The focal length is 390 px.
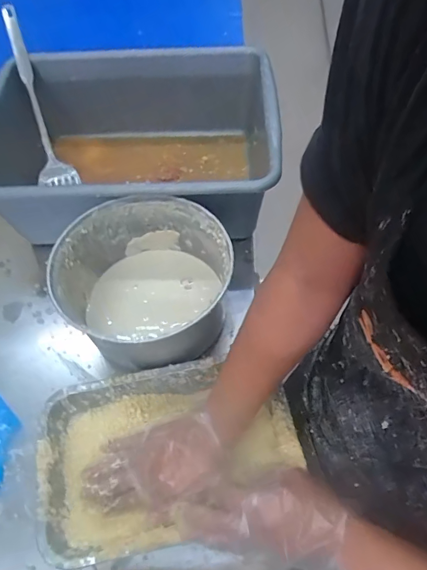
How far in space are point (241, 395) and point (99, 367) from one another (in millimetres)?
244

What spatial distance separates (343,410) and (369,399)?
0.123 feet

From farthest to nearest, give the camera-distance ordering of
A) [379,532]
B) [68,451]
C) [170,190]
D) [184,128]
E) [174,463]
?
1. [184,128]
2. [170,190]
3. [68,451]
4. [174,463]
5. [379,532]

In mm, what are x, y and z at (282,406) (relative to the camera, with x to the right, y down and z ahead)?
(86, 153, 466)

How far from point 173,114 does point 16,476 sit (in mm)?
673

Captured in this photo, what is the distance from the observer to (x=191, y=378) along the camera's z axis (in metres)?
0.51

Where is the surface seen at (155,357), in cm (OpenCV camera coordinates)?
(-8.6, 11.1, 57.3)

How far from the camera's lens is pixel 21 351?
58.7 cm

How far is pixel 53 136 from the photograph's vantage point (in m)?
0.81

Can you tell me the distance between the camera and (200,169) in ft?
2.57

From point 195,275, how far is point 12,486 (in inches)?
15.15

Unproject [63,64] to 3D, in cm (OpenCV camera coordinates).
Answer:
(-25.6, -37.0, 75.0)

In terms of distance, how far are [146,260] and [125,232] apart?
5.8 cm

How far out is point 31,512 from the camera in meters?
0.46

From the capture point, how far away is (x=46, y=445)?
45.6 cm

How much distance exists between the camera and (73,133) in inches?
32.29

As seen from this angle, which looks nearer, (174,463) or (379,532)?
(379,532)

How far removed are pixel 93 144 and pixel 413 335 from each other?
2.602 feet

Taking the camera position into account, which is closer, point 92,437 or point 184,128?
point 92,437

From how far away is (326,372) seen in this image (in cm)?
38.5

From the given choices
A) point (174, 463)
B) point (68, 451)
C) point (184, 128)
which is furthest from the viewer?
point (184, 128)

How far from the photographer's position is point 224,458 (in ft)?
1.39
